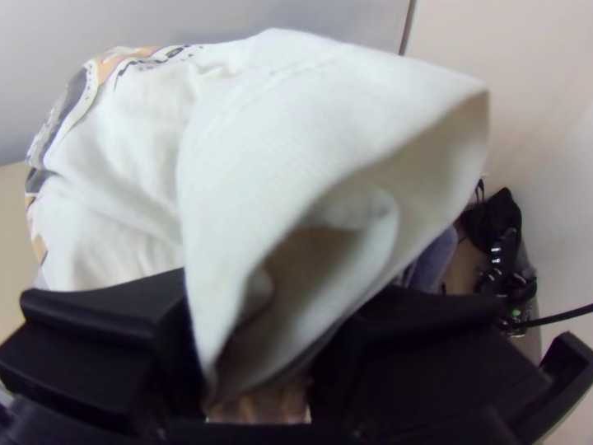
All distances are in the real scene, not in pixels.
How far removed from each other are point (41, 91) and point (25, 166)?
7.23 inches

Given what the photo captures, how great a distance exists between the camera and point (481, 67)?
0.434 m

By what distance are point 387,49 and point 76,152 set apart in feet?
1.553

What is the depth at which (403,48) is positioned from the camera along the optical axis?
396 mm

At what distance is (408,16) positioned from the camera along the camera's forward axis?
33.5 centimetres

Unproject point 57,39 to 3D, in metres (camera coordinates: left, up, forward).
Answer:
(0.362, 0.271, 0.244)

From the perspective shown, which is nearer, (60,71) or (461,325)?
(461,325)

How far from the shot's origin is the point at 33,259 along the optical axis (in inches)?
12.61

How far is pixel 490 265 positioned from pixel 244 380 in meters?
1.521

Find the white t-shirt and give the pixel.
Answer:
(262, 139)

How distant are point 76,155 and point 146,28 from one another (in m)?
0.312

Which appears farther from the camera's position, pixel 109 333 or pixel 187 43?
pixel 187 43

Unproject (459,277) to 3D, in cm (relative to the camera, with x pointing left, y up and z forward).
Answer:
(-83.5, -29.9, 126.1)

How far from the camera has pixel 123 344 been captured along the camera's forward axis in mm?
36

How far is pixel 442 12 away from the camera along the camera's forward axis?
1.056ft

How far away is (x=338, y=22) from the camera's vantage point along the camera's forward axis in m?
0.345

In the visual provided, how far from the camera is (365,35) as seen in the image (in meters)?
0.372
